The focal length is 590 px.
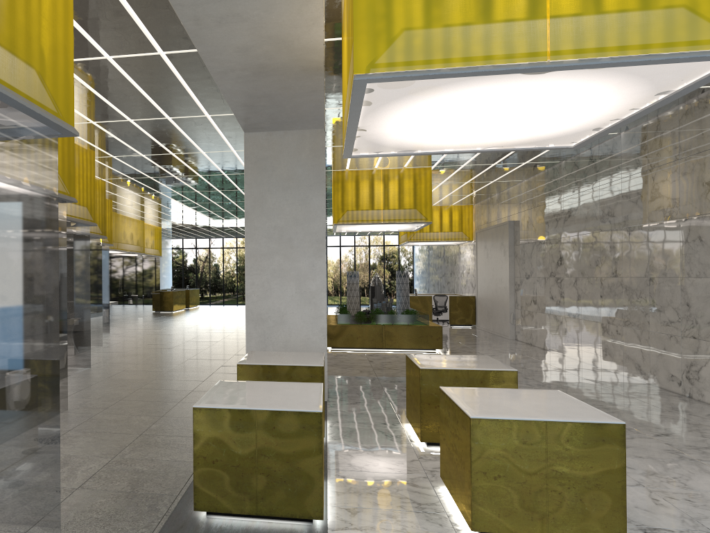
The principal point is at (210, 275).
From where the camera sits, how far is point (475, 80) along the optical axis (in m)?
5.15

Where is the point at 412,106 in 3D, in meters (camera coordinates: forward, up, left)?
(5.94, 1.70, -2.02)

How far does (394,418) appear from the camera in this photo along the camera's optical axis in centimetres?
1022

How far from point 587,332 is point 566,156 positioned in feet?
16.7

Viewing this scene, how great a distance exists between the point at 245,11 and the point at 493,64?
9.18 ft

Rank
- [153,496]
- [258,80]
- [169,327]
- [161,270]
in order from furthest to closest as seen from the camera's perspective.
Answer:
[161,270] → [169,327] → [258,80] → [153,496]

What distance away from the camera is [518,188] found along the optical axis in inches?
873

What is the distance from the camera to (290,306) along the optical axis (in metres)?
11.8

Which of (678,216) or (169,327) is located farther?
(169,327)

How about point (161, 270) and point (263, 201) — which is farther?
point (161, 270)

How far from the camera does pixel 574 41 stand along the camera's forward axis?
4740 mm

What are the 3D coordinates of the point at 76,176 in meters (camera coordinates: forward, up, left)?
(14.96, 2.50, 3.39)

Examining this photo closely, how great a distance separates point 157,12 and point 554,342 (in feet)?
55.6

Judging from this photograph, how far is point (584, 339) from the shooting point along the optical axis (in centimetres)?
1656

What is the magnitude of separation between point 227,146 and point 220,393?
10157mm

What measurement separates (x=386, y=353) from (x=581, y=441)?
13.7m

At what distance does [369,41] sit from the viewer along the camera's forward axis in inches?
199

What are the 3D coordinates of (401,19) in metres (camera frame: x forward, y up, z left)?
(4.99, 2.16, -1.61)

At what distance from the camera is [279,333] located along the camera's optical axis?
1183 cm

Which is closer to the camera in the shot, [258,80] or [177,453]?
[177,453]

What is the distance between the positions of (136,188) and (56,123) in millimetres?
17661

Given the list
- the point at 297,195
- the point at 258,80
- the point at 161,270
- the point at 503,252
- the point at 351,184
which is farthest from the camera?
the point at 161,270

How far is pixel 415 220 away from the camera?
742 inches
